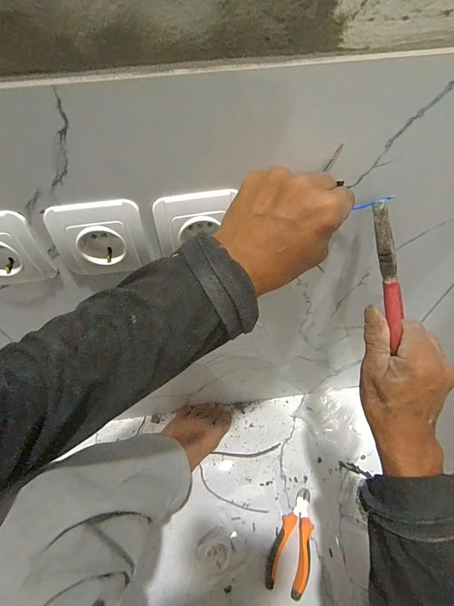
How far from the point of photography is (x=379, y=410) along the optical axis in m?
0.306

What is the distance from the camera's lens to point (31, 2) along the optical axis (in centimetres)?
18.6

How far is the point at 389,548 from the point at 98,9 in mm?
455

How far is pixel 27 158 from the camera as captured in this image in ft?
0.763

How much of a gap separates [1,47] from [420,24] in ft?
0.886

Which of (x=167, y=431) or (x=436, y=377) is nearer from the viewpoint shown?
(x=436, y=377)

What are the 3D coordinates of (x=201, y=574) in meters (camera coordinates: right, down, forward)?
(-0.041, 0.444, 0.514)

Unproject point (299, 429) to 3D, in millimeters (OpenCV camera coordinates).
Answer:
(147, 259, 657)

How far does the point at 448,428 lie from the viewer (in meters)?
0.470

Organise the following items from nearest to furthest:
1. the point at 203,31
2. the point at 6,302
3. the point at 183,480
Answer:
the point at 203,31
the point at 6,302
the point at 183,480

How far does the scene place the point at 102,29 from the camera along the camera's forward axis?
20.0 cm

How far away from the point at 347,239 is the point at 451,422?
0.328m

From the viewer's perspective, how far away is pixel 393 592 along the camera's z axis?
0.270m

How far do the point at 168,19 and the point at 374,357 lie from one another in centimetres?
30.5

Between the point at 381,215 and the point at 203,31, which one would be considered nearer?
the point at 203,31

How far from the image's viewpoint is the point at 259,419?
2.198 ft

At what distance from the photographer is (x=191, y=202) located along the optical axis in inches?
10.87

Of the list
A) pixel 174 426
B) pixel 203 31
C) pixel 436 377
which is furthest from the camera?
pixel 174 426

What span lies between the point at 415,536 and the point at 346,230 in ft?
0.926

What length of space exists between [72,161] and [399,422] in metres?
0.349

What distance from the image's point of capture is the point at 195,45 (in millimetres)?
212

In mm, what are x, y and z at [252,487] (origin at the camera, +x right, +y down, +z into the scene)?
(47, 344, 593)
